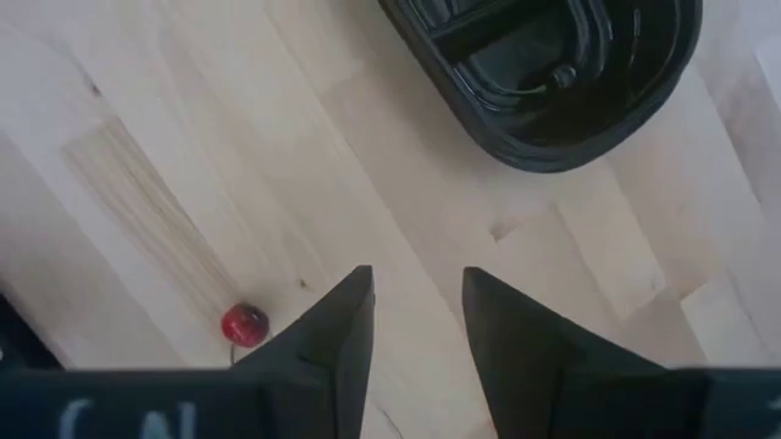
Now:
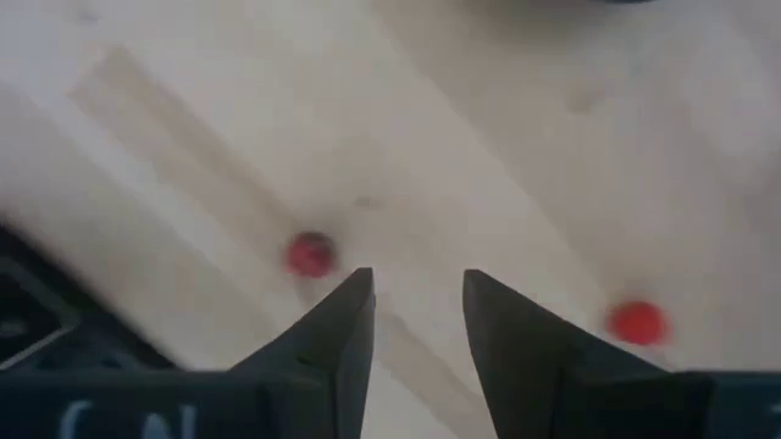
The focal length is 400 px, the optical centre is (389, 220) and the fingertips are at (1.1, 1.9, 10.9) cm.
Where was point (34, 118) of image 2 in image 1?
[20, 164]
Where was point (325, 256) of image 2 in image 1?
[257, 327]
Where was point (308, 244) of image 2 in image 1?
[244, 314]
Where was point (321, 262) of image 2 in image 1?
[252, 332]
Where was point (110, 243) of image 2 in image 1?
[59, 281]
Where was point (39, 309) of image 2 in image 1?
out of view
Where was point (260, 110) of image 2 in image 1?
[226, 192]
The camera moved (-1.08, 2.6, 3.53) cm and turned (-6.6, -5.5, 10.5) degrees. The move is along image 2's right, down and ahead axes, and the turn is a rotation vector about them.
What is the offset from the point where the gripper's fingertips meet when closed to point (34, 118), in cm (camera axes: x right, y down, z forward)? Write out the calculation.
Match in image 1: (20, 164)
Lens distortion: small
Corrected for the turn = (20, 164) rotated by (6.6, 5.5, -10.5) degrees = (74, 184)
Shift in y = 184 - 118 = 66 px
Pixels from centre = 184 - 220 = -36 px
Depth = (focal length * move down - pixels from centre * move ahead) / shift = (400 * 2.6 - (-36) * 3.53) / 66 = (1040 - (-127.08)) / 66 = 1167.08 / 66 = 17.7 cm
Right of the camera: about -15.9 cm
Down from the camera: about -4.6 cm
Offset = (right, down, depth) - fingertips = (-15.9, -4.6, 17.7) - (1.1, 1.9, 10.9) = (-17.0, -6.5, 6.8) cm
Between the fingers? no
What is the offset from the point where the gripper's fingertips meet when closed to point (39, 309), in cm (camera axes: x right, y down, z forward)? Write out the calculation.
Match in image 1: out of view, so can't triangulate
Depth by eye: about 17.8 cm
Right of the camera: about -15.8 cm
Down from the camera: about 4.0 cm
Offset = (right, down, depth) - fingertips = (-15.8, 4.0, 17.8) - (1.1, 1.9, 10.9) = (-16.9, 2.1, 6.9) cm
Between the fingers? no
